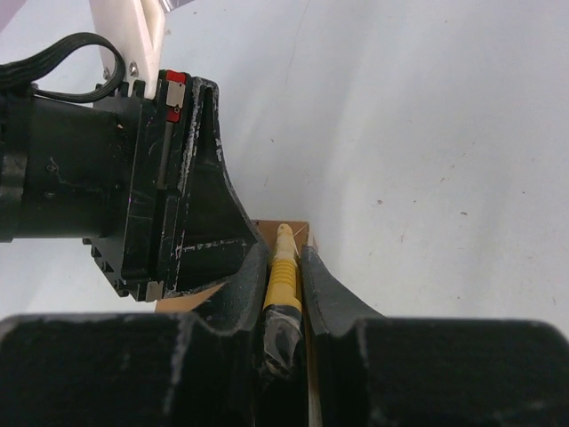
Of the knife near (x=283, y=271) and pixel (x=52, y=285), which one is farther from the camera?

pixel (x=52, y=285)

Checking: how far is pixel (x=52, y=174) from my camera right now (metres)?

0.129

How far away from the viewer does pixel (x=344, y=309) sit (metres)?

0.082

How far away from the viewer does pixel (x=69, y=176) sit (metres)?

0.132

